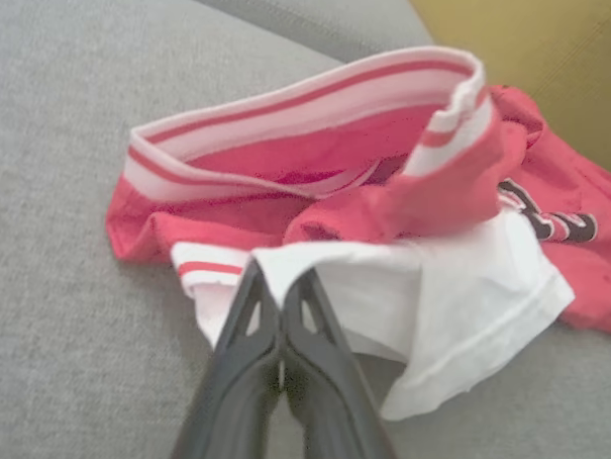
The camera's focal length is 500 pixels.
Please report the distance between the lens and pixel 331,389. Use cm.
Roughly 7.3 cm from the viewpoint.
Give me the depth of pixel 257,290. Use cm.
Estimated at 9.1 cm.
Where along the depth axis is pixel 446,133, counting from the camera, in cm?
That's 12.0 cm.
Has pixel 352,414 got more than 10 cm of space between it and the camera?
no
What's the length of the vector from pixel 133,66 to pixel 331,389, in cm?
The distance is about 21.1 cm.
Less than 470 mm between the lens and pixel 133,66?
yes
